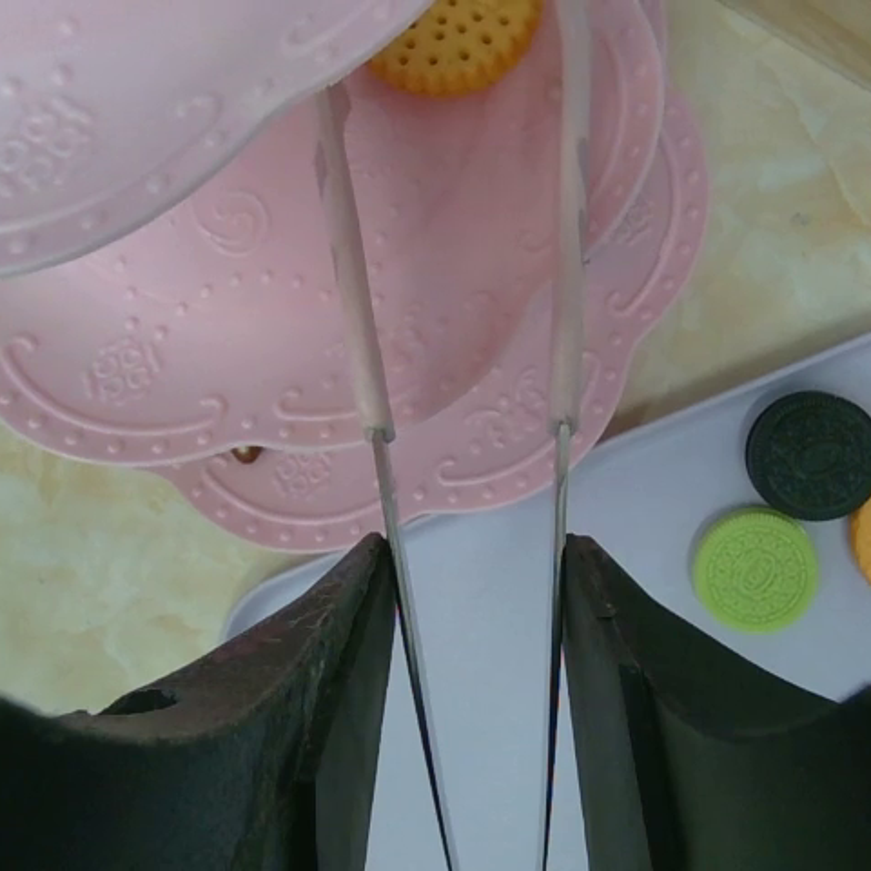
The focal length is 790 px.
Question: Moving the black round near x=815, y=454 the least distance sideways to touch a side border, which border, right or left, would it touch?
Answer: right

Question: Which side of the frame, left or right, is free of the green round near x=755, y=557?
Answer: left

